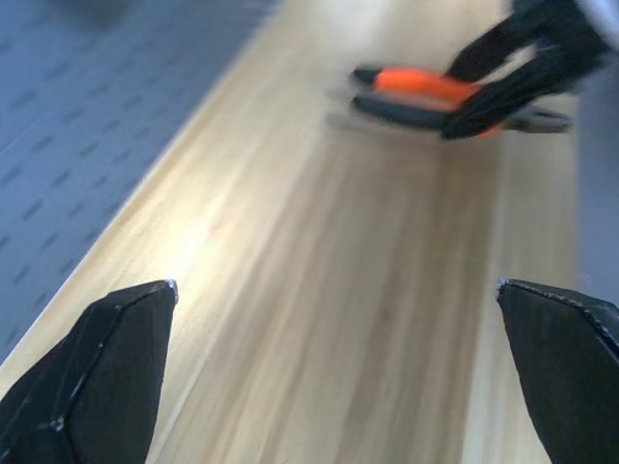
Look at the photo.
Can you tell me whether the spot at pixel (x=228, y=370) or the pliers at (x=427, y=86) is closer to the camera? spot at pixel (x=228, y=370)
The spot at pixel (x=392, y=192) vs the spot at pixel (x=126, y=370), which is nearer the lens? spot at pixel (x=126, y=370)
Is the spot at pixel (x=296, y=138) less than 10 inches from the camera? No.
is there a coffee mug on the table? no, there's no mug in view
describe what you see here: a light wood tabletop runs through the view, with a dark grey perforated panel along the left side. near the top right, a black gripper is at a tool with orange and black handles. two dark fingers of the camera's own gripper poke in at the bottom corners, and the image is a bit blurry.
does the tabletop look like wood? yes, it has a light wood grain running along it.
